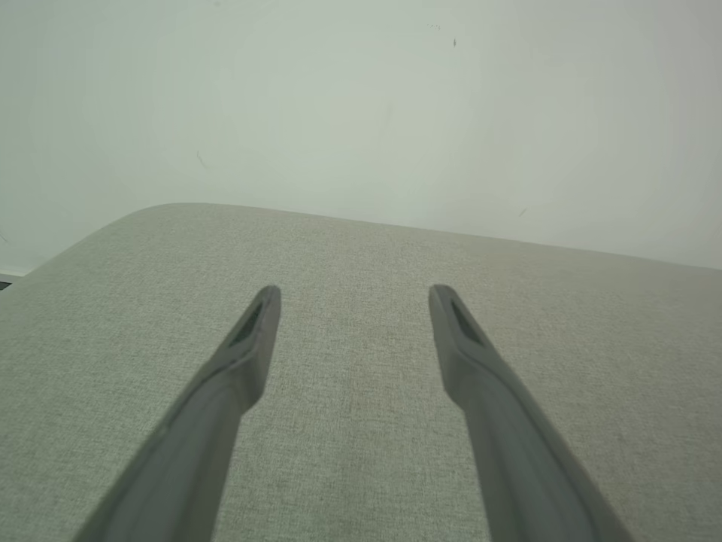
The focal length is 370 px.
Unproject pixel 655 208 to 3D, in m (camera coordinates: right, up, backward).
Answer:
(0.536, 0.115, -0.668)

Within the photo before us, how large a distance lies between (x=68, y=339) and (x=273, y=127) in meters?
0.47

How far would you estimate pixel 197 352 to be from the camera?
9.90 inches

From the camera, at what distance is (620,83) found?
0.58 metres

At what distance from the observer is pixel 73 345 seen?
250mm

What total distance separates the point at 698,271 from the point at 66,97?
1003 mm

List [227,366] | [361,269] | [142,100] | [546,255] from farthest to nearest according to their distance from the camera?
[142,100] > [546,255] > [361,269] > [227,366]

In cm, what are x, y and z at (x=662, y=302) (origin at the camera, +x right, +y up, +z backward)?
(31.9, -3.3, -38.4)

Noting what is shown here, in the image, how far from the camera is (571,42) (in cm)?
55.7

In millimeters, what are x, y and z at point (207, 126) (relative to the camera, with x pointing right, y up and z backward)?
(-258, 244, -611)

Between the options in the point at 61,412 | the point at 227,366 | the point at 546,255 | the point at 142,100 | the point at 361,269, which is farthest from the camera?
the point at 142,100

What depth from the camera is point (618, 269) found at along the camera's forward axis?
0.46 metres

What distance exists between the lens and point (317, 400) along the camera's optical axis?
23.0 cm

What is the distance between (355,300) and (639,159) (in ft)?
2.01

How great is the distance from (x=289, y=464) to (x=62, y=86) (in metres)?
0.73

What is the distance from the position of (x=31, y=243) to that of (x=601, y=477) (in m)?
0.98

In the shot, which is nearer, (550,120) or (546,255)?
(546,255)

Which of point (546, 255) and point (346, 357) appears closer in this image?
point (346, 357)

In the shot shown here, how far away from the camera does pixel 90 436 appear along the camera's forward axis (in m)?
0.20

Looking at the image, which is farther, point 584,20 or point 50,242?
point 50,242

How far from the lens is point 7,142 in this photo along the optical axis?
2.038ft

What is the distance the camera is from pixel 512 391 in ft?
0.23

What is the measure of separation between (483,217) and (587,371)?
447mm
